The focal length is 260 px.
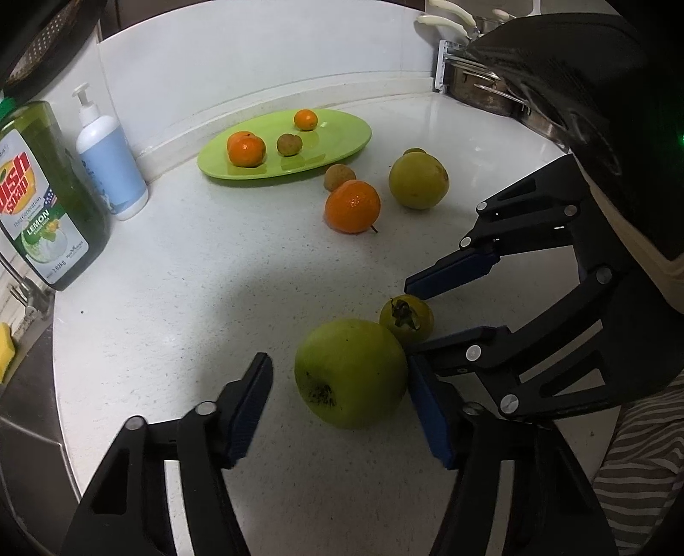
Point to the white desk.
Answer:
[171,300]

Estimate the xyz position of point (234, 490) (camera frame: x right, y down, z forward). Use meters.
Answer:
(-0.054, 0.103, 0.099)

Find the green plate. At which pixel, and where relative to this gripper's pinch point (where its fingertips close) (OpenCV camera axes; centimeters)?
(342, 141), offset (0.5, -21.4, 15.0)

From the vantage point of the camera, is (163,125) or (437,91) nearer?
(163,125)

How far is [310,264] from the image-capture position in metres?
0.182

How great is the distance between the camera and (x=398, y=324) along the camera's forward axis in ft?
0.411

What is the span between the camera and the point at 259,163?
0.256 m

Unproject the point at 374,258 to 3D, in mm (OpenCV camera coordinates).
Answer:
(25, -23, 184)

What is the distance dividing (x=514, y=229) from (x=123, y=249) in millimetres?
329

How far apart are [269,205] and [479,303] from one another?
7.55 inches

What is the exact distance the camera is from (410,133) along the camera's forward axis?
32.4 cm

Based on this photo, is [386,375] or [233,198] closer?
[386,375]

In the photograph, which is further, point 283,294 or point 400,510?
point 283,294

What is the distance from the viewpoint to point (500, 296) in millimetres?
162

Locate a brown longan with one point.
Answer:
(340, 176)

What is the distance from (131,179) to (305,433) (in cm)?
31.6

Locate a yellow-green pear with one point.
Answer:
(418,181)

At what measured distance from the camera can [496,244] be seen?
0.117 meters

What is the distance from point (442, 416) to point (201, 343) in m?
0.143

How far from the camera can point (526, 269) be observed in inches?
6.92

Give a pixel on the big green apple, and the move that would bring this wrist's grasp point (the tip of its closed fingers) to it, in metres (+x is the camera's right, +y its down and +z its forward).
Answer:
(351, 372), offset (0.005, -0.005, -0.038)

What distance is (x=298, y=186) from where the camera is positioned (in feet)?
0.791
